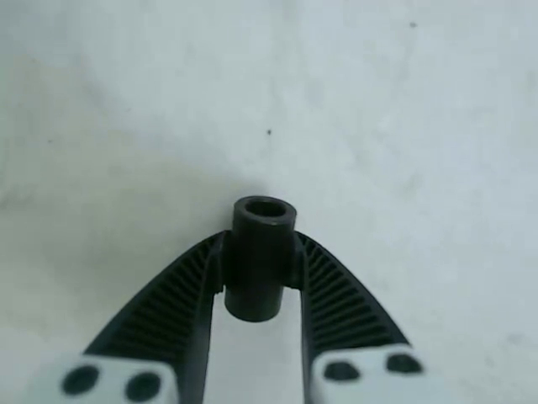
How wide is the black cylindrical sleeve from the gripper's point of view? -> approximately 2 cm
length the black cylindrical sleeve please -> approximately 4 cm
